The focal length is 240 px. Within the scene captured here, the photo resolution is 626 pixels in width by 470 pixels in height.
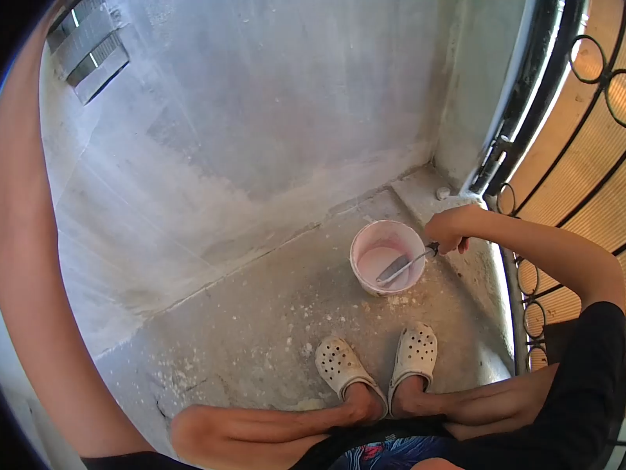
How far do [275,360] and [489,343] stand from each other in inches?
24.39

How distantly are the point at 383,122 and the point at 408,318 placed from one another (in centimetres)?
50.8

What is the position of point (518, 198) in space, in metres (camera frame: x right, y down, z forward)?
(0.512, -0.095, 0.441)

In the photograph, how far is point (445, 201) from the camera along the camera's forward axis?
0.665m

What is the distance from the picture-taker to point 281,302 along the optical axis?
2.225 ft

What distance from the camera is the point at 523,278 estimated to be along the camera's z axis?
44.0 cm

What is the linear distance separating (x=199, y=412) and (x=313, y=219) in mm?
577

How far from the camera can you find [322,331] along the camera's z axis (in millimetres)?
629

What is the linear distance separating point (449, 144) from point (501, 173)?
0.581 ft

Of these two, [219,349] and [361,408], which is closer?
[361,408]

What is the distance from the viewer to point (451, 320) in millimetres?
565

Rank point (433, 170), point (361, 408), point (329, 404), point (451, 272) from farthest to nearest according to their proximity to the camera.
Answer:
point (433, 170) → point (451, 272) → point (329, 404) → point (361, 408)

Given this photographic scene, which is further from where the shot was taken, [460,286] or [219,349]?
[219,349]

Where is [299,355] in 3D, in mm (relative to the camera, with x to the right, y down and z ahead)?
(-45, 334, 614)

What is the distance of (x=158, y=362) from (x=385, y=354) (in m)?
0.802

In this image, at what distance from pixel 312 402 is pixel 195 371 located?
400mm

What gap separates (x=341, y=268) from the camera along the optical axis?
0.681 meters

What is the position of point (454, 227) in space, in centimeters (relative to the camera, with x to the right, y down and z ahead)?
(21.4, -1.2, 32.1)

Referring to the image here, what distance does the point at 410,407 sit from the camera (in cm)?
40.6

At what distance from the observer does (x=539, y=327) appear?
1.108ft

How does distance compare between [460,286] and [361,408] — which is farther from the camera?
[460,286]

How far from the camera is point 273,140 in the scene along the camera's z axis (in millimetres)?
424

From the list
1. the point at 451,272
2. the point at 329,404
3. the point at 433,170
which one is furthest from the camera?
the point at 433,170
